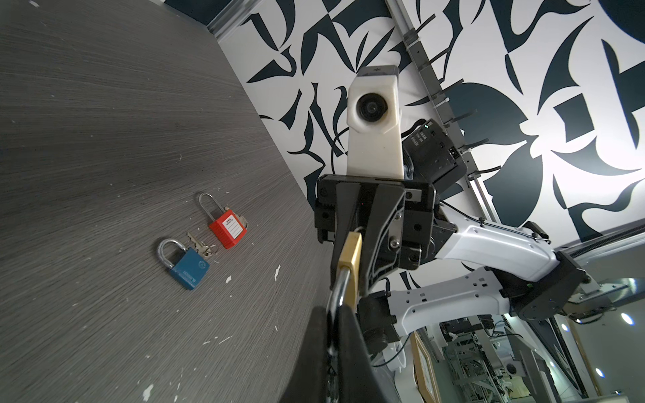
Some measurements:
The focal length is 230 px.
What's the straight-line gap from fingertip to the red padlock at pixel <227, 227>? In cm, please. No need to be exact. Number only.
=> 30
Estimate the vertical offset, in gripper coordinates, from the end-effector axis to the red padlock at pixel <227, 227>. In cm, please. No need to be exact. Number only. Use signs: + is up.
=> -11
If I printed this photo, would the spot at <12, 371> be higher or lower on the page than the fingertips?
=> lower
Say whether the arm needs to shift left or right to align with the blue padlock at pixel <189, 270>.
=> left
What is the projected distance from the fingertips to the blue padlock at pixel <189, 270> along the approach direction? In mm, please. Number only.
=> 146
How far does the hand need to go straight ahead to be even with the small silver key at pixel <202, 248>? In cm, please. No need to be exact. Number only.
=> 19
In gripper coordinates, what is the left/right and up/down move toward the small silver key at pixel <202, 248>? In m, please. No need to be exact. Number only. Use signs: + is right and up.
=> [-0.18, -0.12]
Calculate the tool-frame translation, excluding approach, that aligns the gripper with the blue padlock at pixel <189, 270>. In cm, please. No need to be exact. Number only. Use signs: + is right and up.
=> [-17, -12]
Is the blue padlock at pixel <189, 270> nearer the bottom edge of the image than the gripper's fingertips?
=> no
